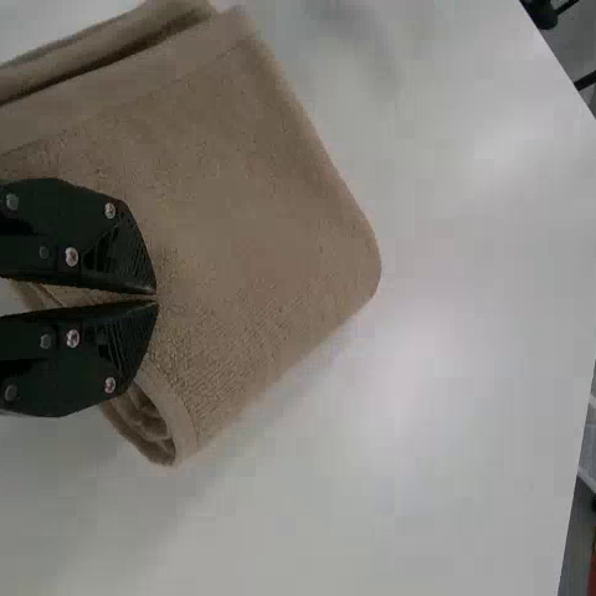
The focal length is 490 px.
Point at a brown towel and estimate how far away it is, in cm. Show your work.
Location: (189, 129)
Opposite edges: (93, 69), (272, 381)
Apparent span = √((272 − 93)² + (381 − 69)²) = 360 px
Physical span ≈ 17.6 cm
Depth = focal length × physical span / apparent span = 490 × 17.6 / 360 = 24.0 cm
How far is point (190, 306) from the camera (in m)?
0.230
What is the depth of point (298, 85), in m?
0.369
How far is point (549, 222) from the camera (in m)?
0.552
